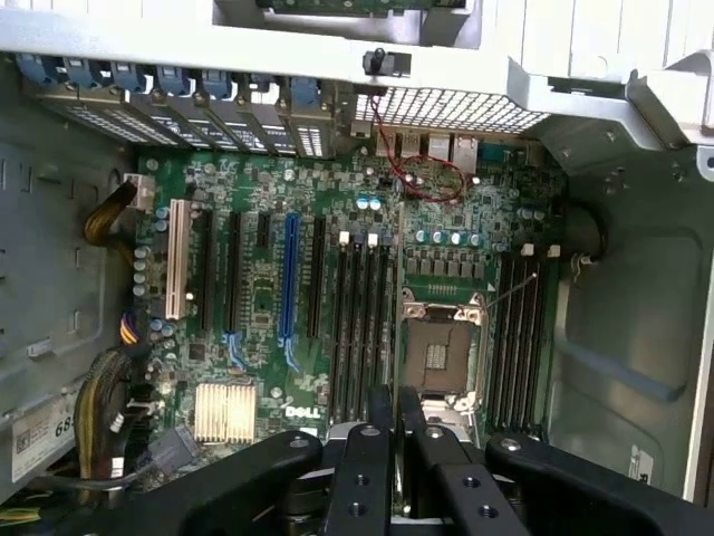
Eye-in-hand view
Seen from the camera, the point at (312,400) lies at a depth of 34 cm.
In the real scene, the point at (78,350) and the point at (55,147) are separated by 12 cm, point to point.
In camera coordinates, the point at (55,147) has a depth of 24 cm.
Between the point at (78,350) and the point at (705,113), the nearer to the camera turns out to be the point at (705,113).
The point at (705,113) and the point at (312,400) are 29 cm apart.
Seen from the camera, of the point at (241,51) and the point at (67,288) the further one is the point at (67,288).
